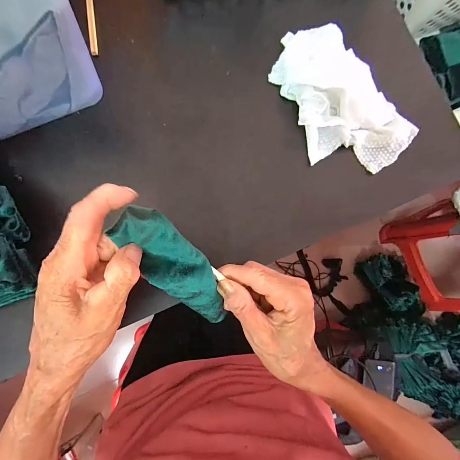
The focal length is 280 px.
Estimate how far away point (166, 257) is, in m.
0.220
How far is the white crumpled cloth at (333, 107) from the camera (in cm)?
27.7
